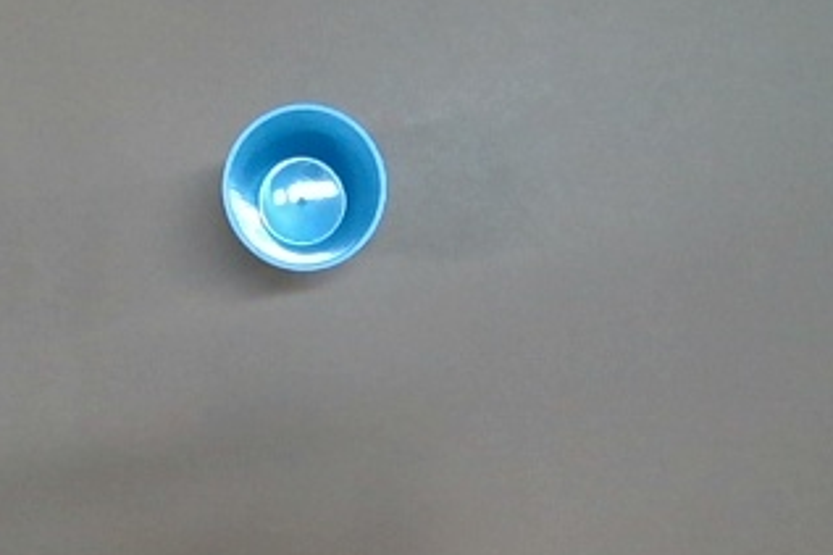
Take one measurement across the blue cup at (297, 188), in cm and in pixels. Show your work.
True span ≈ 8.7 cm
Edge pixels: (222, 188), (384, 188)
Span in the image = 384 − 222 = 162 px
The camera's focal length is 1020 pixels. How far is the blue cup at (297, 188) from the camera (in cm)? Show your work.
Depth = focal length × true span / span in the image = 1020 × 8.7 / 162 = 54.8 cm
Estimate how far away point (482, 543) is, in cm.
64.5
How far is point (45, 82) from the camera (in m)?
0.605
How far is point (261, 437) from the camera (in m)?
0.635
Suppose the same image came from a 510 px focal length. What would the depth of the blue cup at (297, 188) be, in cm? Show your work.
Depth = focal length × true span / span in the image = 510 × 8.7 / 162 = 27.4 cm
